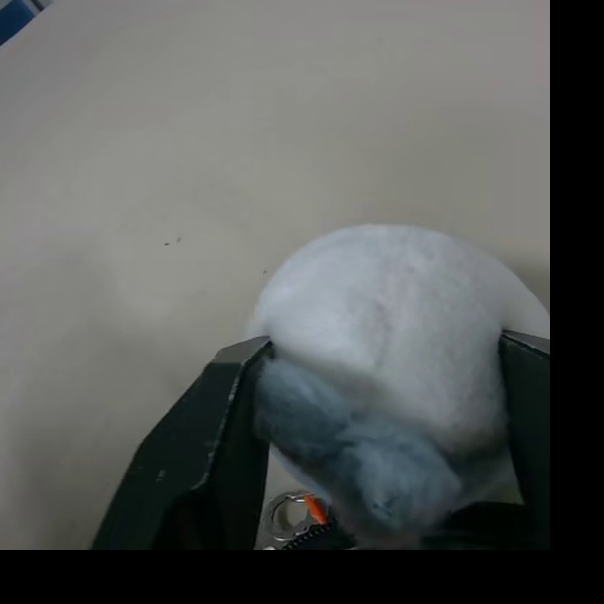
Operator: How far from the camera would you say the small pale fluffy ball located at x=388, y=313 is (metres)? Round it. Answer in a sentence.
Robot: The camera is 0.09 metres from the small pale fluffy ball located at x=388, y=313.
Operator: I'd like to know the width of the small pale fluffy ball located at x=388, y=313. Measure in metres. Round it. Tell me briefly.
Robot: Just about 0.06 metres.
